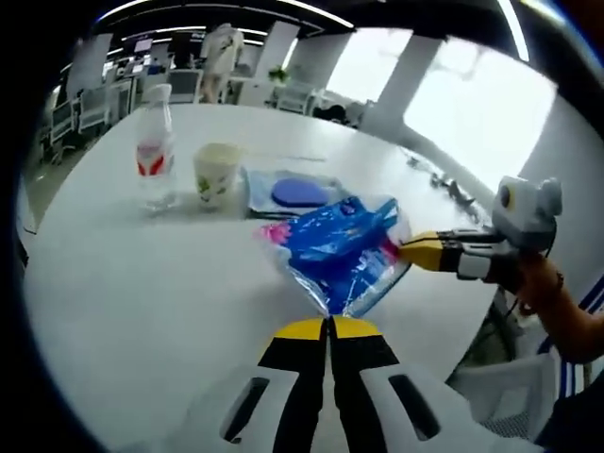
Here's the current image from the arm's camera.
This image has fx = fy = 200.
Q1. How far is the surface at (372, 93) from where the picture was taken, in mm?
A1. 2684mm

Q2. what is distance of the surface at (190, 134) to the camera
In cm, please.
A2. 41.6cm

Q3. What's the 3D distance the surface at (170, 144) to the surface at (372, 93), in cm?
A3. 349.1cm

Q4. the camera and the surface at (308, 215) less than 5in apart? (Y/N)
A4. N

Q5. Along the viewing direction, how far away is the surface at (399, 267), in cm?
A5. 19.1cm

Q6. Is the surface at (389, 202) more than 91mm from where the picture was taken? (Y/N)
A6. Y

